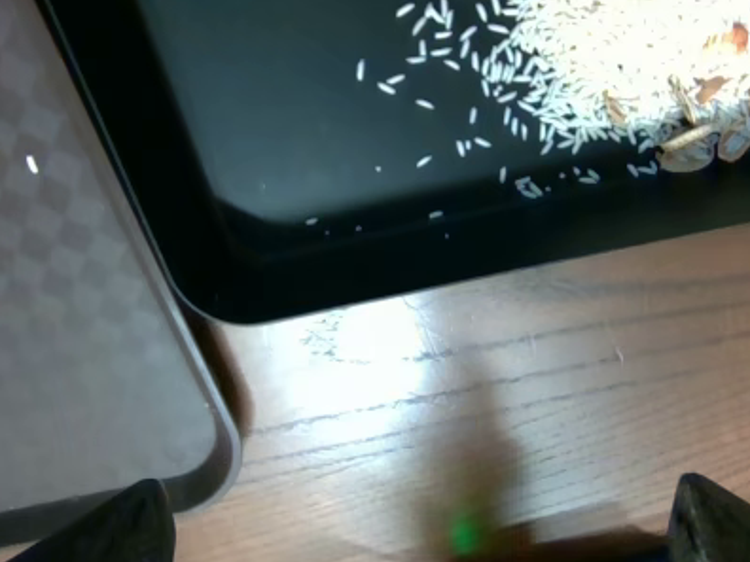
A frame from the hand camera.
[request] How much approach distance remains between the fingertips and the black tray located at (283, 193)? (in millimetres) A rough figure will do.
[reply] 166 mm.
[request] How far do I shift left or right to line up with the black tray located at (283, 193)? (in millimetres) A rough figure will do.
[reply] Left by 51 mm.
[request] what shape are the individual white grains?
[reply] small, thin and elongated
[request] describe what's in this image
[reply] Two trays sit side by side on a wood-grain surface, a dark one holding a pile of white rice-like grains with some brownish bits and a grey one with a checkered base, with dark gripper tips at the bottom edge.
[request] Up or down from the gripper's aim in the wrist cam: how far to the black tray located at (283, 193)? (in millimetres) A rough figure will do.
[reply] Up by 11 mm.
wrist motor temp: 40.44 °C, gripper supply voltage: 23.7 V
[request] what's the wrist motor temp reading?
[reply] The wrist motor temp is 40.44 °C.
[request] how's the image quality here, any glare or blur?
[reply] It's a bit soft, with a bright glare spot on the wood and the grain pile overexposed.
